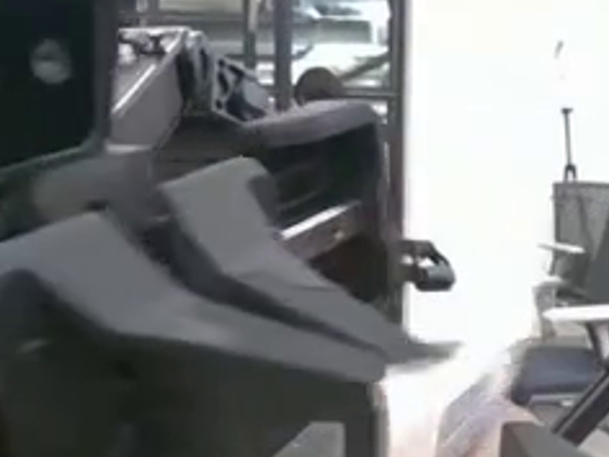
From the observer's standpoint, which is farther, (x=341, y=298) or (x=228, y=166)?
(x=228, y=166)

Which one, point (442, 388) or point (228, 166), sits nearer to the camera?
point (442, 388)

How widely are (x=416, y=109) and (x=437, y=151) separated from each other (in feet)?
0.829

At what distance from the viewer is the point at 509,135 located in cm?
455.8

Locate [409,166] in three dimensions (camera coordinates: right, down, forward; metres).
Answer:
(0.589, -0.336, 4.701)

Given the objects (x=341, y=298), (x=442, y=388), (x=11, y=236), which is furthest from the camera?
(x=11, y=236)

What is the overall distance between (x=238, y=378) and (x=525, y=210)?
4570 millimetres

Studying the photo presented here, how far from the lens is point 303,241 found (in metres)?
0.212

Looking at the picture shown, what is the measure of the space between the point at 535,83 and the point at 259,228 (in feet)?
15.016

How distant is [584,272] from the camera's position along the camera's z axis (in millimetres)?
2975

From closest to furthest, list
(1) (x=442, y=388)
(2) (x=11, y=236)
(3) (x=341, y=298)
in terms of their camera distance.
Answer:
(1) (x=442, y=388) < (3) (x=341, y=298) < (2) (x=11, y=236)

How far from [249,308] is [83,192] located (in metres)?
0.052

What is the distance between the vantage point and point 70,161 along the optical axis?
0.620 ft

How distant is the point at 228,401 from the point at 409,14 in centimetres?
469.4

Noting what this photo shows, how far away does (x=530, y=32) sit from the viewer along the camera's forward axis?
4500 millimetres

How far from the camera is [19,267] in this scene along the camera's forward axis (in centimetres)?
14.1

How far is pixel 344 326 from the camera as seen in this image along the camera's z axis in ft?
0.452

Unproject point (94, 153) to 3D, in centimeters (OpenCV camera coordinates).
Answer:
(-4.7, -1.6, 19.4)

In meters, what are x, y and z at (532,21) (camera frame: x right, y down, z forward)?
(1.214, -1.083, 4.494)

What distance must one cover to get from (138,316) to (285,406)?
3.0 centimetres

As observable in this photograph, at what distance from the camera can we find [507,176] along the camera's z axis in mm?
4569

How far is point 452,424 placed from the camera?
0.389ft
